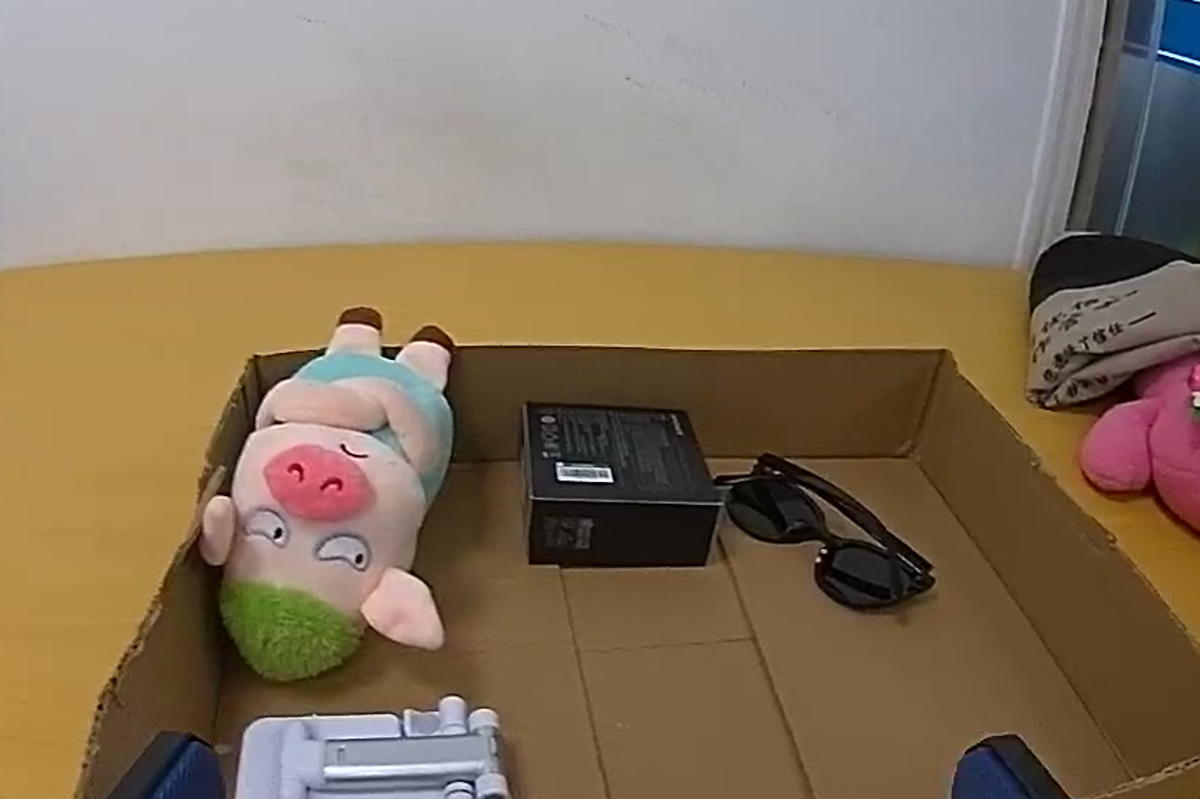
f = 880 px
the black box at (613,479) width = 10.1 cm
less depth (the plush pig at (342,466) vs the black box at (613,479)) = The plush pig
the shallow brown cardboard box at (732,758) → the plush pig at (342,466) length = 20.7 cm
